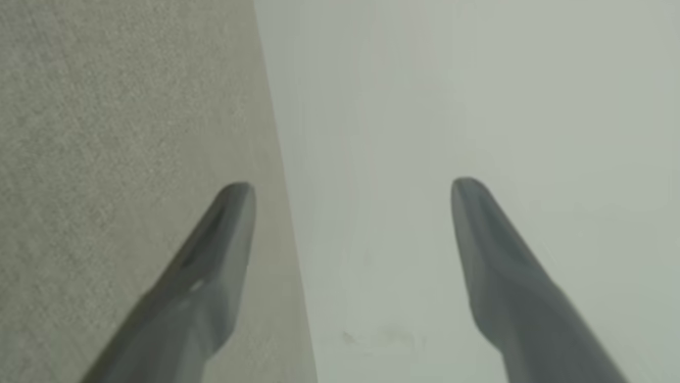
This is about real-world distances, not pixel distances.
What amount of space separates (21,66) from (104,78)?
0.132ft

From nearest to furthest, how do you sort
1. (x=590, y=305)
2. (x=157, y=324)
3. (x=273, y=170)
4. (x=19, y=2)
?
(x=157, y=324) < (x=19, y=2) < (x=273, y=170) < (x=590, y=305)

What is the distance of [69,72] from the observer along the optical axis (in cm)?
17.9

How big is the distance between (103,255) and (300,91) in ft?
1.645

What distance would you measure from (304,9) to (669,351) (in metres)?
0.909

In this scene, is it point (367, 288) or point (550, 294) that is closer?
point (550, 294)

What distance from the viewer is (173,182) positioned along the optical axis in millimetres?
253

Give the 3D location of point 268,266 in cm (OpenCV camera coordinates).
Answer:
(-5.8, 6.0, 41.5)

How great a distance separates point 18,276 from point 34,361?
3.0 centimetres

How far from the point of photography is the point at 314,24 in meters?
0.614

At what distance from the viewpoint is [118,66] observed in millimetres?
206

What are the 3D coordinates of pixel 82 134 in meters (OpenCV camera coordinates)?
(-0.094, -0.021, 0.187)

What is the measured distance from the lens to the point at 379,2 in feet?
1.929

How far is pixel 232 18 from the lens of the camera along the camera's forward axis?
32.8cm

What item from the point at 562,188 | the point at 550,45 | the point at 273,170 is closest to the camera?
the point at 273,170

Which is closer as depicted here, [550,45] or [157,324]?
[157,324]

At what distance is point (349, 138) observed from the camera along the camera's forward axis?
713mm

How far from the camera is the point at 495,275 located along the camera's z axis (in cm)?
8.1

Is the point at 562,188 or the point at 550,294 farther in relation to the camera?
the point at 562,188

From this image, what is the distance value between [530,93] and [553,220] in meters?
0.227

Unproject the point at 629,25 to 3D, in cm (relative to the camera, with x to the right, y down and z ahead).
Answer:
(34.9, -20.1, 56.6)

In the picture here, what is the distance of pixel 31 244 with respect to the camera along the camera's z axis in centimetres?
16.7

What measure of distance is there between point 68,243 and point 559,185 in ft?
2.227
